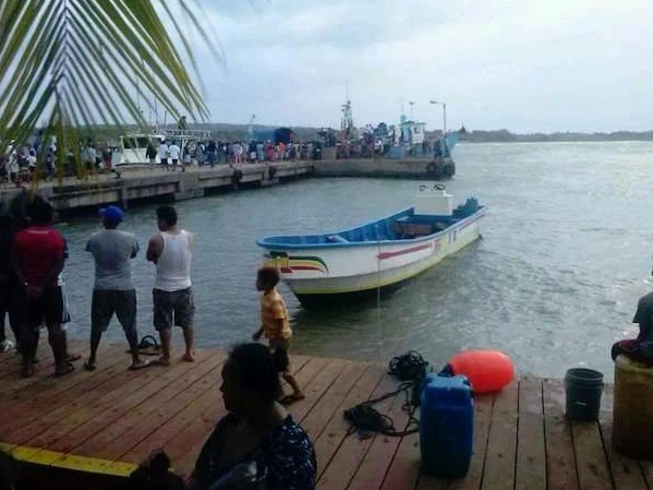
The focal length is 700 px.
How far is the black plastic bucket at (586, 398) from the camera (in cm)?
452.0
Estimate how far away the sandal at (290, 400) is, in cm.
508.0
